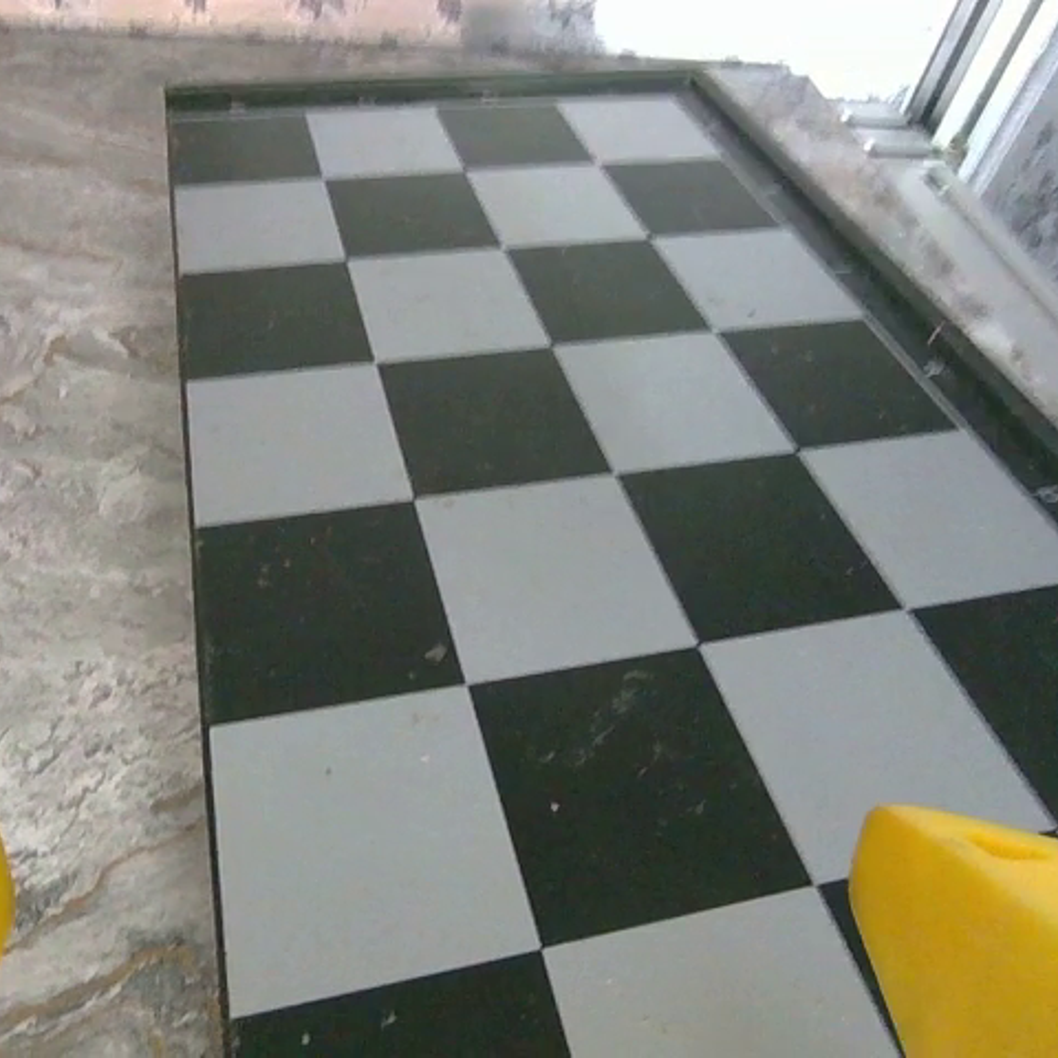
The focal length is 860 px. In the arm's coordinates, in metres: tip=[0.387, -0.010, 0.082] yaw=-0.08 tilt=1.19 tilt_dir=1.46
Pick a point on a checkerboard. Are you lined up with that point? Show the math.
Checkerboard: pixel (613, 574)
Spot straight below the gripper: (422, 933)
Offset right in the image ≈ 0.034 m
Offset up in the image ≈ 0.059 m
Image right, in the arm's axes = (cos(yaw), sin(yaw)) = (cos(-0.08), sin(-0.08)) = (0.997, -0.080)
Image up, in the arm's axes = (-sin(yaw), cos(yaw)) = (0.080, 0.997)
Move = offset right × image right + offset up × image up = 0.034 × (0.997, -0.080) + 0.059 × (0.080, 0.997) = (0.039, 0.056) m
Target = tip + move = (0.387, -0.010) + (0.039, 0.056) = (0.426, 0.046) m
Distance to move = √(0.039² + 0.056²) = 0.068 m
Lined up (within 0.02 m)? 0.068 ≥ 0.02, so no
